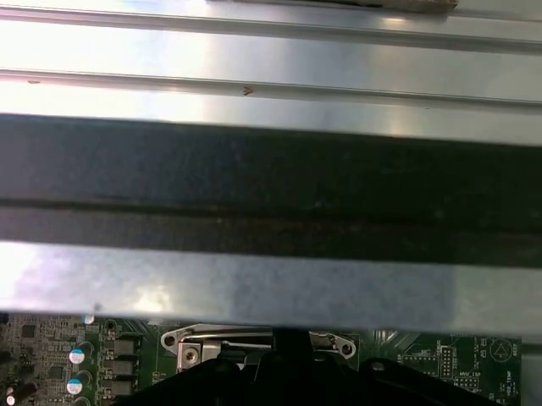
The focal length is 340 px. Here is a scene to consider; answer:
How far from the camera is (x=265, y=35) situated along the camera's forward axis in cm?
21.3

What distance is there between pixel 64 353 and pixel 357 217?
0.654ft

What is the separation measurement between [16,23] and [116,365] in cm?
21.5

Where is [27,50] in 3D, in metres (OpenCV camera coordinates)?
(-0.151, -0.098, 0.207)

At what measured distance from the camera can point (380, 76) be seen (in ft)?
0.699

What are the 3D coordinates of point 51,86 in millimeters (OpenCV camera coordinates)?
(-136, -75, 208)

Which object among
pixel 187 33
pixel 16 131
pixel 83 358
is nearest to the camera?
pixel 16 131

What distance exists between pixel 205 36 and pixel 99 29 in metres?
0.067

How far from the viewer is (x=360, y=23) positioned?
0.212 meters

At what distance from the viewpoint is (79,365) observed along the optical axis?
0.175 metres

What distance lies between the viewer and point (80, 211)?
0.106 feet

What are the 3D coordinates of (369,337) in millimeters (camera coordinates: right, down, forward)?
(54, 70, 179)

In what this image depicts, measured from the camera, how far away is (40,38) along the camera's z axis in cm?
20.8

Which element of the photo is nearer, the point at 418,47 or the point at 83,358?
the point at 83,358

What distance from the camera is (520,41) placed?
21.4 cm

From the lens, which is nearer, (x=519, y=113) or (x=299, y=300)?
(x=299, y=300)

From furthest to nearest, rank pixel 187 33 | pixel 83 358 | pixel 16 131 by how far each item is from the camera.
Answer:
pixel 187 33, pixel 83 358, pixel 16 131

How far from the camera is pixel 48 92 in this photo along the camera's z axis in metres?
0.207

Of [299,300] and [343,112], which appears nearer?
[299,300]

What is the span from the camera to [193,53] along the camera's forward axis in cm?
21.0

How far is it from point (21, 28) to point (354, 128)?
0.218 metres

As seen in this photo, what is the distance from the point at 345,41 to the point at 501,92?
10.5 centimetres

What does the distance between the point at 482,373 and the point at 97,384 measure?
20.5 cm
